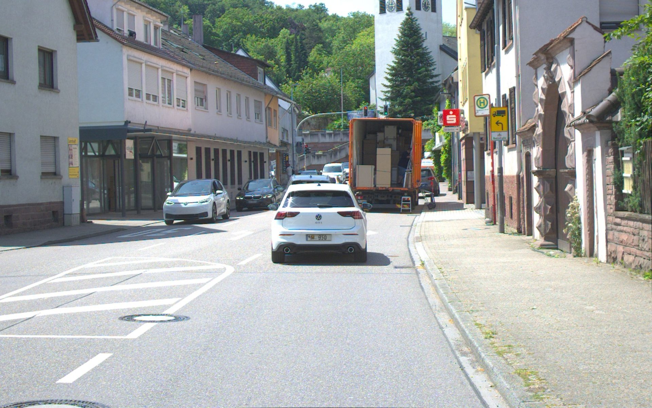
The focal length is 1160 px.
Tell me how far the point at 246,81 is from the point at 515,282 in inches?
2006

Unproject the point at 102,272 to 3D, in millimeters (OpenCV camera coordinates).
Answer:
(-3615, 1180, 18984)

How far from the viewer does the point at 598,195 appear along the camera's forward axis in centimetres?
1953

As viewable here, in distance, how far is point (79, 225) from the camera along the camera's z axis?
3946 centimetres

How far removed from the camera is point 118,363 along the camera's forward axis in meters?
9.81

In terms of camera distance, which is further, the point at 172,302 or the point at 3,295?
the point at 3,295

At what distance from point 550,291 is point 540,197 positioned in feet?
45.0

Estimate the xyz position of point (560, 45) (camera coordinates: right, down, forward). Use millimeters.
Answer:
(4669, -3013, 22911)

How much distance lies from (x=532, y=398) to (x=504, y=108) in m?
28.3

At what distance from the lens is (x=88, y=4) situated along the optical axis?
4106cm

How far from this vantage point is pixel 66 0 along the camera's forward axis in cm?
3968

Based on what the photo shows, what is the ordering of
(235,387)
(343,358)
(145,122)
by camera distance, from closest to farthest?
(235,387), (343,358), (145,122)

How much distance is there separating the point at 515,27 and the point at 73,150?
652 inches

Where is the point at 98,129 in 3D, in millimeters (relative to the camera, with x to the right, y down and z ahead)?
(-9017, -2804, 46595)

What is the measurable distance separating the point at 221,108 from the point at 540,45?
34578mm

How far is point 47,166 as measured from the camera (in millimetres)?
37714

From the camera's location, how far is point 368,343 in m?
11.0

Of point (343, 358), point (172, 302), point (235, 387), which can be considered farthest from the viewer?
point (172, 302)

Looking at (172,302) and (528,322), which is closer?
(528,322)

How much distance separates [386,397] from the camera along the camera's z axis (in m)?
8.29

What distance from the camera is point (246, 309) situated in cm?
1377

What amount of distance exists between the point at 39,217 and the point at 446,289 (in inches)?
934

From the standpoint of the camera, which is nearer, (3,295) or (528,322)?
(528,322)
